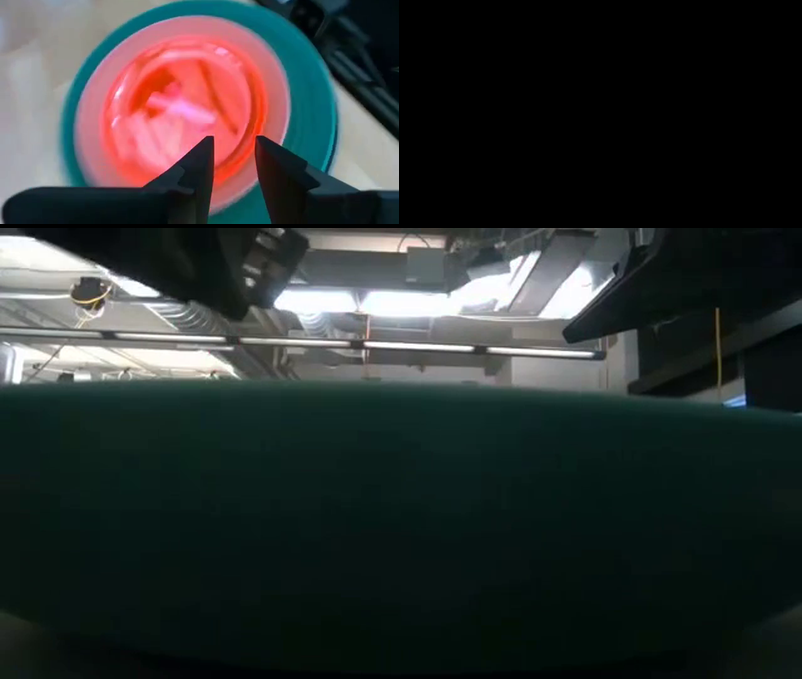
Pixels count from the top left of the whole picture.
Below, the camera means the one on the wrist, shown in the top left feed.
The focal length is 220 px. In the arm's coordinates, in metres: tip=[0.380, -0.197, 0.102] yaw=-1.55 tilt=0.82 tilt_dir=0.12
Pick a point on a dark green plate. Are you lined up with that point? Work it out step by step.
Dark green plate: pixel (311, 85)
Going straight down, the gripper lands at: (236, 168)
Error right in the image ~ 0.069 m
Error up in the image ~ 0.070 m
Image right, in the arm's axes = (cos(yaw), sin(yaw)) = (cos(-1.55), sin(-1.55)) = (0.021, -1.000)
Image up, in the arm's axes = (-sin(yaw), cos(yaw)) = (1.000, 0.021)
Move = error right * image right + error up * image up = 0.069 * (0.021, -1.000) + 0.070 * (1.000, 0.021) = (0.071, -0.068) m
New position = tip + move = (0.380, -0.197) + (0.071, -0.068) = (0.451, -0.265) m
Distance to move = sqrt(0.071**2 + (-0.068)**2) = 0.098 m
Lined up (within 0.02 m)? 0.098 >= 0.02, so no
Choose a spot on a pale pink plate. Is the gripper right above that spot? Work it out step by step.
Pale pink plate: pixel (278, 95)
Going straight down, the gripper lands at: (236, 168)
Error right in the image ~ 0.038 m
Error up in the image ~ 0.058 m
Image right, in the arm's axes = (cos(yaw), sin(yaw)) = (cos(-1.55), sin(-1.55)) = (0.021, -1.000)
Image up, in the arm's axes = (-sin(yaw), cos(yaw)) = (1.000, 0.021)
Move = error right * image right + error up * image up = 0.038 * (0.021, -1.000) + 0.058 * (1.000, 0.021) = (0.059, -0.037) m
New position = tip + move = (0.380, -0.197) + (0.059, -0.037) = (0.439, -0.234) m
Distance to move = sqrt(0.059**2 + (-0.037)**2) = 0.070 m
Lined up (within 0.02 m)? 0.070 >= 0.02, so no
